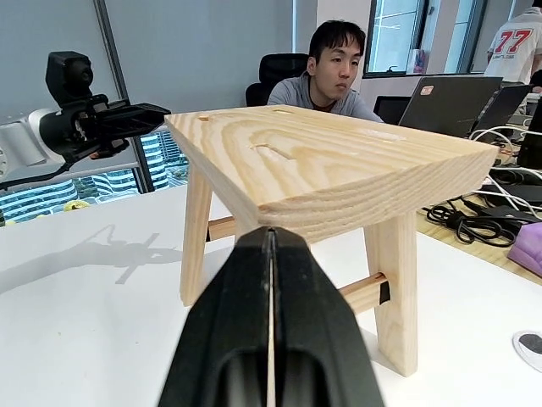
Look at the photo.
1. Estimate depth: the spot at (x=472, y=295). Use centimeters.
33.9cm, roughly.
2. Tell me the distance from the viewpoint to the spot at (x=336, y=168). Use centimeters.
13.2cm or so.
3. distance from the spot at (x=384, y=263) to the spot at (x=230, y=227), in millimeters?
roughly 164mm
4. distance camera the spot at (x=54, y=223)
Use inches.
Around 21.6in.
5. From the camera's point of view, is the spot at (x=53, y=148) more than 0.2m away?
yes
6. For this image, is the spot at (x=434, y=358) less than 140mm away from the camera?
no
